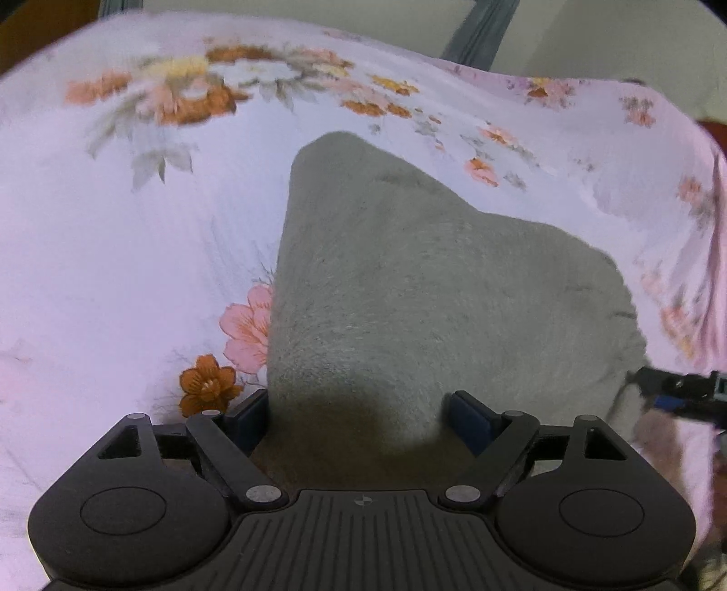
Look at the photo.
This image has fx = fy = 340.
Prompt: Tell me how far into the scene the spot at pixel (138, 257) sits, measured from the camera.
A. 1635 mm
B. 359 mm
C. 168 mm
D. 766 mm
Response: C.

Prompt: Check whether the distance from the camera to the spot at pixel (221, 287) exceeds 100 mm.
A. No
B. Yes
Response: B.

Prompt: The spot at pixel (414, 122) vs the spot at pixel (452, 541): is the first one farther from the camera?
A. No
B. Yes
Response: B.

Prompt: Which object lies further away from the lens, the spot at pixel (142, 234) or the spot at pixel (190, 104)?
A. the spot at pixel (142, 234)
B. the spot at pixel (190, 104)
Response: B.

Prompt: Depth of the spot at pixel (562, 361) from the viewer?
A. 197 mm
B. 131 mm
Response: A.

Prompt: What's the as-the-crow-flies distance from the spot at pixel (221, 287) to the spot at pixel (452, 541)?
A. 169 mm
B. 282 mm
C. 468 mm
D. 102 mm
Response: A.

